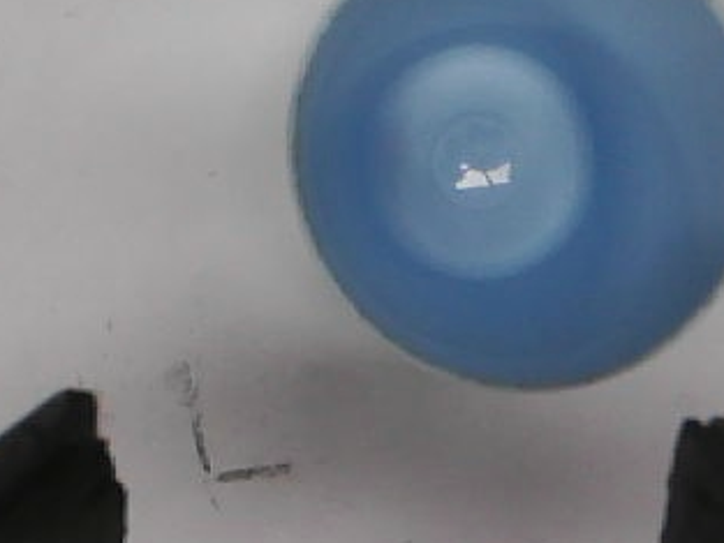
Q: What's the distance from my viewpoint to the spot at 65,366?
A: 26.0 cm
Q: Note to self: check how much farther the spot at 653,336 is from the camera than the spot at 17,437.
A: 7.9 cm
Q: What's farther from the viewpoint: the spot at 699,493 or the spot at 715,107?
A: the spot at 715,107
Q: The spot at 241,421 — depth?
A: 26.1 cm
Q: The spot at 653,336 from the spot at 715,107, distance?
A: 4.1 cm
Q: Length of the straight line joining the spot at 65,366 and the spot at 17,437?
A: 15.8 cm
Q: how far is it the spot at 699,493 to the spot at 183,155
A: 17.4 cm
